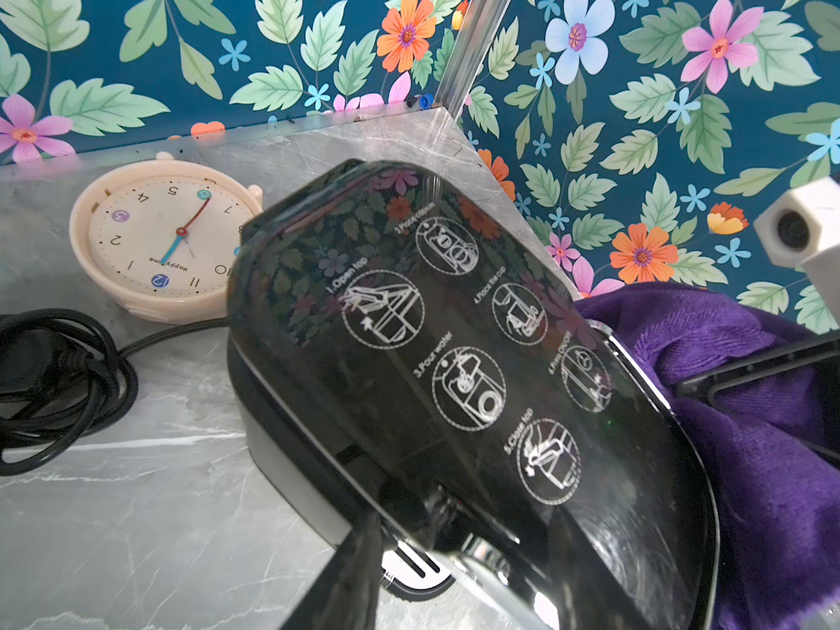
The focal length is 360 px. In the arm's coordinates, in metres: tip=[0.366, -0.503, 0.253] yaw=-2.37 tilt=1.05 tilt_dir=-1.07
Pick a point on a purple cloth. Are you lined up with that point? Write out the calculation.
Purple cloth: pixel (805, 536)
Where the gripper would land if lowered straight down: (470, 524)
Offset right in the picture: about 0.093 m
Offset up in the picture: about -0.003 m
Picture right, in the arm's axes = (cos(yaw), sin(yaw)) = (cos(-2.37), sin(-2.37)) = (-0.717, -0.697)
Picture up, in the arm's axes = (-sin(yaw), cos(yaw)) = (0.697, -0.717)
Move = offset right * picture right + offset up * picture up = 0.093 * (-0.717, -0.697) + (-0.003) * (0.697, -0.717) = (-0.069, -0.063) m
New position = tip + move = (0.366, -0.503) + (-0.069, -0.063) = (0.297, -0.566) m
Length of the move = sqrt((-0.069)^2 + (-0.063)^2) = 0.093 m
Lined up (within 0.02 m)? 0.093 >= 0.02, so no
